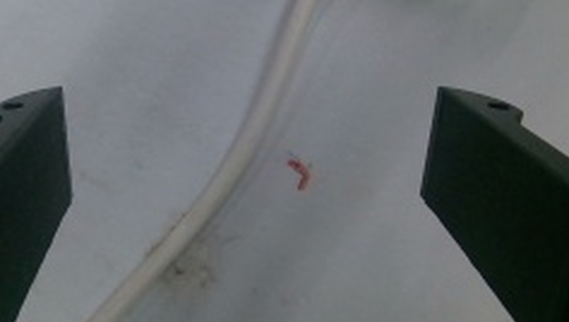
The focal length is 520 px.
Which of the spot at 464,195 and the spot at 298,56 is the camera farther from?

The spot at 298,56.

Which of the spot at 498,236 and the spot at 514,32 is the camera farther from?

The spot at 514,32.

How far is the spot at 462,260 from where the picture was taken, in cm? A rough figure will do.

19 centimeters.

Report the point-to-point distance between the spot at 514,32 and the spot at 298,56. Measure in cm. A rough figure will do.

7 centimeters.

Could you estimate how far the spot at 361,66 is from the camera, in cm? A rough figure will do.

19 centimeters.

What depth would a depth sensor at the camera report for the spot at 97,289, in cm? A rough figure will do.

19 centimeters.

